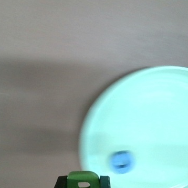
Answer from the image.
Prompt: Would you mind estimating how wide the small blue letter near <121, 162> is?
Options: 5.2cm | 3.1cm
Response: 3.1cm

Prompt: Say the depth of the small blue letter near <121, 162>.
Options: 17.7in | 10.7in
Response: 10.7in

